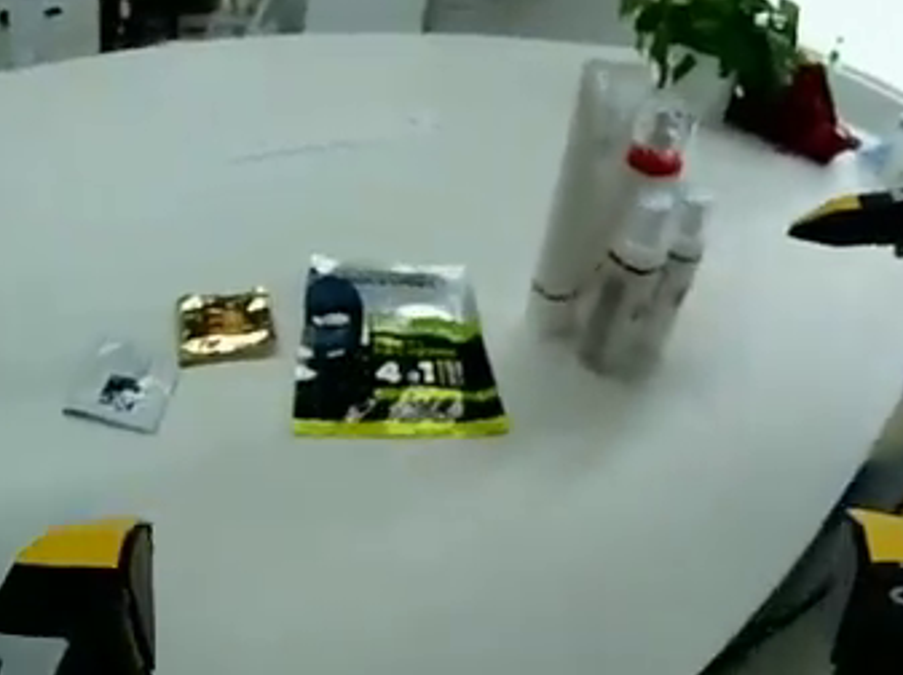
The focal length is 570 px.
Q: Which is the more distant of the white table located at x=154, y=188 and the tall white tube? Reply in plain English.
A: The white table is deeper.
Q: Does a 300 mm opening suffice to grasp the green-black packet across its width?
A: yes
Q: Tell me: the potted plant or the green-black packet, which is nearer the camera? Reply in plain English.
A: It looks like the green-black packet is nearer.
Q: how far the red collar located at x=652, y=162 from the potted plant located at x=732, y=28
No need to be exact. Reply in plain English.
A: Around 755 mm.
